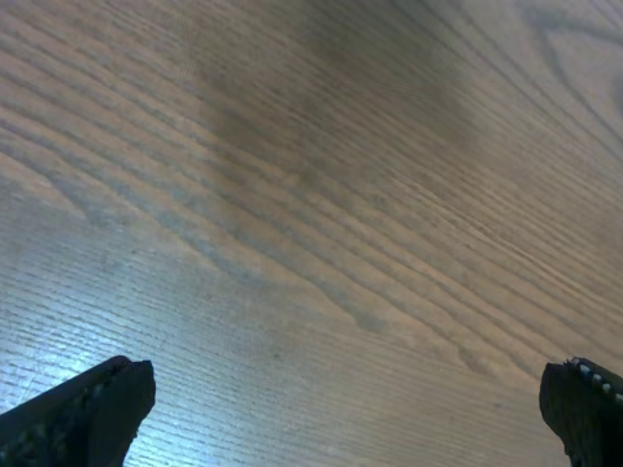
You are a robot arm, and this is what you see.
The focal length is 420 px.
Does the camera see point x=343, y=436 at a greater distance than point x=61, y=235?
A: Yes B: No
A
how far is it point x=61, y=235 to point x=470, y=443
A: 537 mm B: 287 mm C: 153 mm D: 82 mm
B
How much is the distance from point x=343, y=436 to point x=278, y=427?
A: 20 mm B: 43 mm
B
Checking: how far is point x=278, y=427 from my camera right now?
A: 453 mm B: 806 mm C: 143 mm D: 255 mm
D
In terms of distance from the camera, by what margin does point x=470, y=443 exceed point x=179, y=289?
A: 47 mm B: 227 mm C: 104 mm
A
